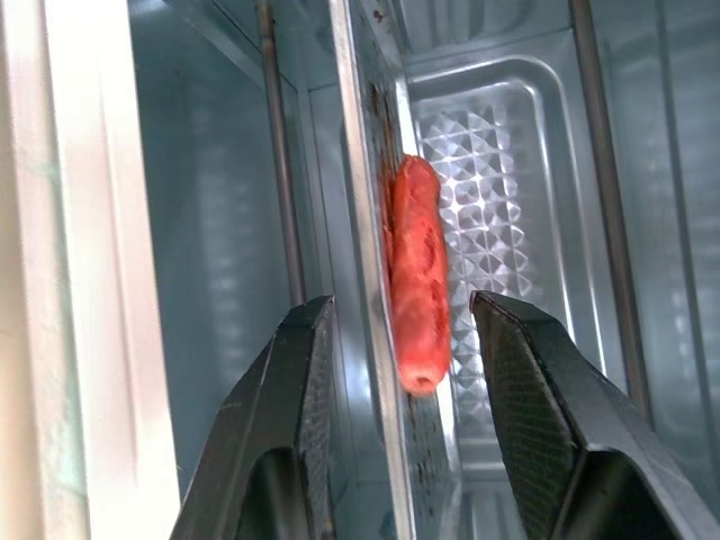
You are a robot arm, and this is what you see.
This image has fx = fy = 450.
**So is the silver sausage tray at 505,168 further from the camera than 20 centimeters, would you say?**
Yep.

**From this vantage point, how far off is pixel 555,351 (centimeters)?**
7.0

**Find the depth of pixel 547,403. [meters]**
0.063

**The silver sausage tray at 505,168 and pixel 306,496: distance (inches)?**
10.4

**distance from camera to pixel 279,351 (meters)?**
0.074

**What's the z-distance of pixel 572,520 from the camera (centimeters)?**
6.1

